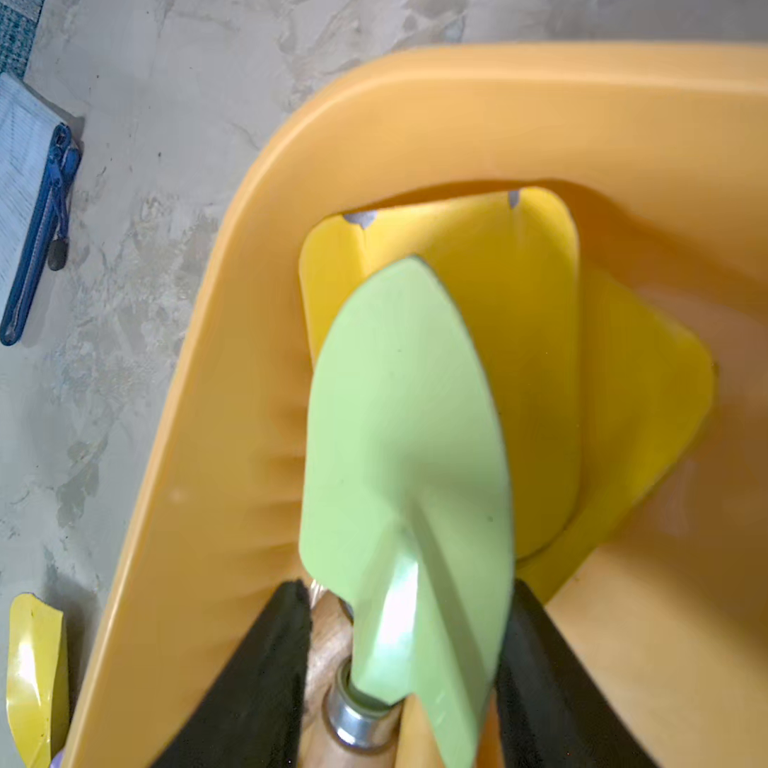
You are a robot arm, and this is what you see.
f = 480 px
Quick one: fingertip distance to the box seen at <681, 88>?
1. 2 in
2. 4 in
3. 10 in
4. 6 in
2.
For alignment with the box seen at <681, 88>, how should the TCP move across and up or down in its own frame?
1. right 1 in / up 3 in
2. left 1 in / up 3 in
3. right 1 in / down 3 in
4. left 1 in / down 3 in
1.
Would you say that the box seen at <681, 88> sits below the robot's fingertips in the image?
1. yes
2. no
2.
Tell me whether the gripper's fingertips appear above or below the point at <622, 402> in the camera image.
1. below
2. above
1.
